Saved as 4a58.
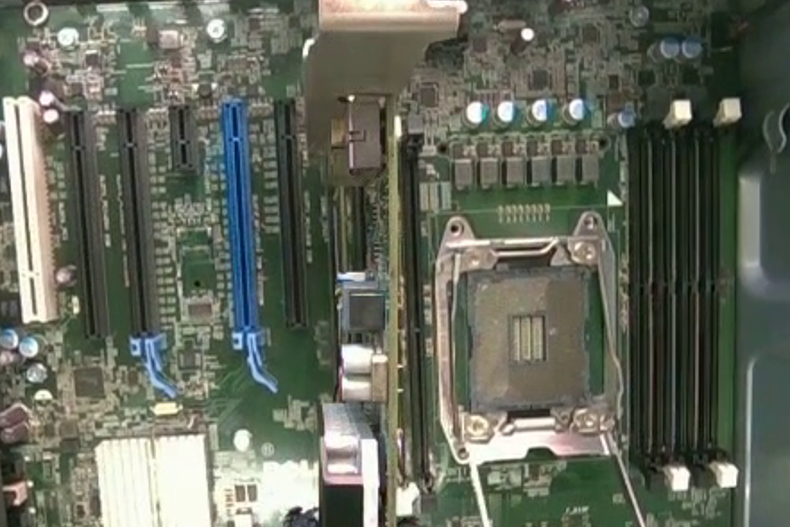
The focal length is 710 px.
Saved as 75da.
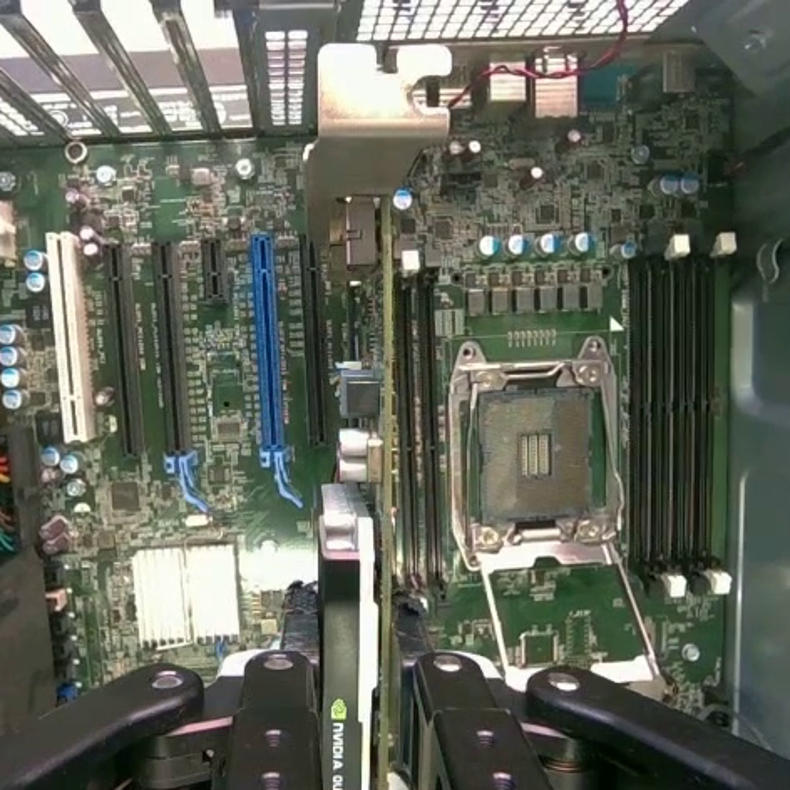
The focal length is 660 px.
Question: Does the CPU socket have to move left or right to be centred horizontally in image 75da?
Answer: Left.

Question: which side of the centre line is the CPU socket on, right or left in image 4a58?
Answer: Right.

